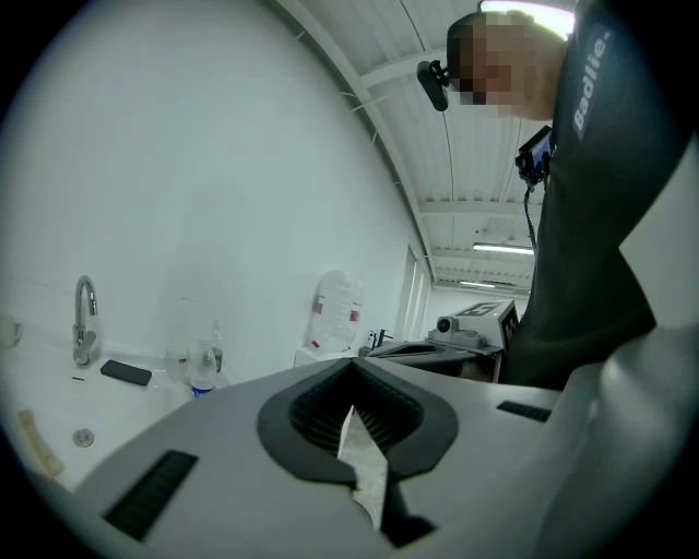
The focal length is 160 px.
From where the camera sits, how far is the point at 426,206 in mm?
2493

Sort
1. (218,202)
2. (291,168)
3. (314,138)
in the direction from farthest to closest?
(314,138)
(291,168)
(218,202)

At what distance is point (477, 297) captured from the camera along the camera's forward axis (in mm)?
4406

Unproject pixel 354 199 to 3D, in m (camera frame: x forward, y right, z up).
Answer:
(1.256, 0.036, 0.643)

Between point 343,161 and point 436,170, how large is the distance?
1.498 metres

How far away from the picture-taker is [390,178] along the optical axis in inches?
75.01

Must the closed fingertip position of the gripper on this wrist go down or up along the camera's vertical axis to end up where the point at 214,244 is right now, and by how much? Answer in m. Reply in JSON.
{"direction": "up", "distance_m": 0.183}

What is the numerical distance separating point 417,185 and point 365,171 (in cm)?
126.6

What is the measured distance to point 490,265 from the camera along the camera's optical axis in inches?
143.68

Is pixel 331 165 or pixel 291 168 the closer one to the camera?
pixel 291 168

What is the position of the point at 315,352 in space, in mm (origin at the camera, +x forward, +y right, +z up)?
(867, -195, -413)

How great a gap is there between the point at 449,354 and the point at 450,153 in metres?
2.311

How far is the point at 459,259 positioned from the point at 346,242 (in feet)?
13.032

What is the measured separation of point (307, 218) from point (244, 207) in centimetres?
36.2

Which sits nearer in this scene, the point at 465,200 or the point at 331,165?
the point at 331,165

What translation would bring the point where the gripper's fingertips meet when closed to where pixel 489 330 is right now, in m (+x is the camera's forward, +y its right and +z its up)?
(0.033, 0.144, -0.003)

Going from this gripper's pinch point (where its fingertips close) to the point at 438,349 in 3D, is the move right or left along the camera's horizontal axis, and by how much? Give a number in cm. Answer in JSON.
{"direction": "right", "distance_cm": 8.8}

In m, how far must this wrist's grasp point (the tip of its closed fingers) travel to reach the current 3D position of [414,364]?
0.044

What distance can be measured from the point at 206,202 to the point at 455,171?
2539mm

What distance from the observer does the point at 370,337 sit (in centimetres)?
167.4

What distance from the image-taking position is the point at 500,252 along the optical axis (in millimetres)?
3040

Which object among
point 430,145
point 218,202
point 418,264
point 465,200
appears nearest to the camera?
point 218,202

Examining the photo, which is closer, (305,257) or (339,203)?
(305,257)

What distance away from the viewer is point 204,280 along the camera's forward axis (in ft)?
1.606

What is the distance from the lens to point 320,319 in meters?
0.901

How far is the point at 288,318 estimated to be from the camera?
838mm

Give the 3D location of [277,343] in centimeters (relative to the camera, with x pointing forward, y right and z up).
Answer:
(78.7, -37.5, -33.9)
